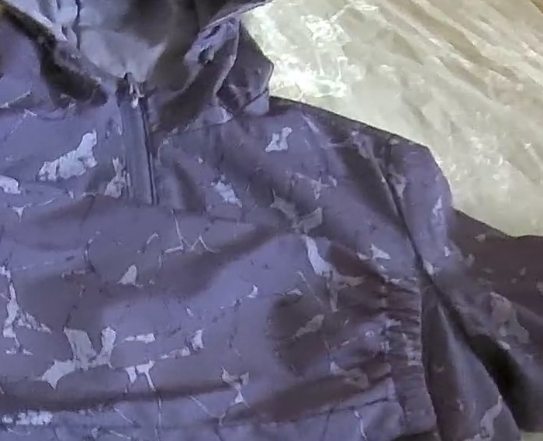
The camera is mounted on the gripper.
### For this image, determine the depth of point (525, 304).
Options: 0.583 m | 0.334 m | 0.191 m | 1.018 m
0.334 m

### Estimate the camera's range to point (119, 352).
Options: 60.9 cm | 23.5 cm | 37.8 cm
23.5 cm

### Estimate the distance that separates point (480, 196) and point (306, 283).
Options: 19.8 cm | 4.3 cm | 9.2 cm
19.8 cm

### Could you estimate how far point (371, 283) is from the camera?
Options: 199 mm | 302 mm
302 mm

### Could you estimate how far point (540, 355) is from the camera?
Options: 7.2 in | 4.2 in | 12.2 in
12.2 in

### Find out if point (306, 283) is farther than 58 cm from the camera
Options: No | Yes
No

